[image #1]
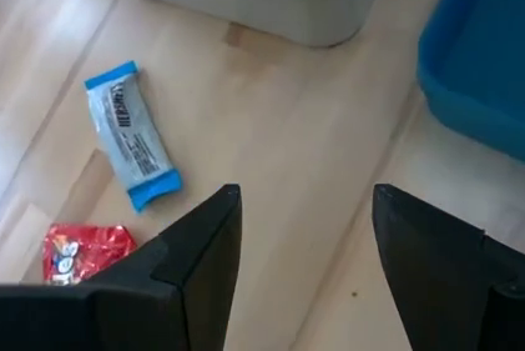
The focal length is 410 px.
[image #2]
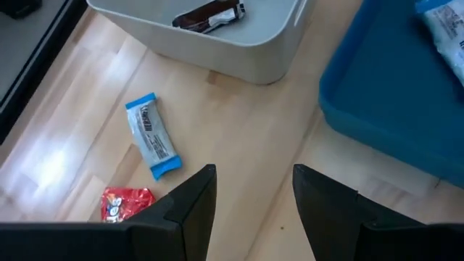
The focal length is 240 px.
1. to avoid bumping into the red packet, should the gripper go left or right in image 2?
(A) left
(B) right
B
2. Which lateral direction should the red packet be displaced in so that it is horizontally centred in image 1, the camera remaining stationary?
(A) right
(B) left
A
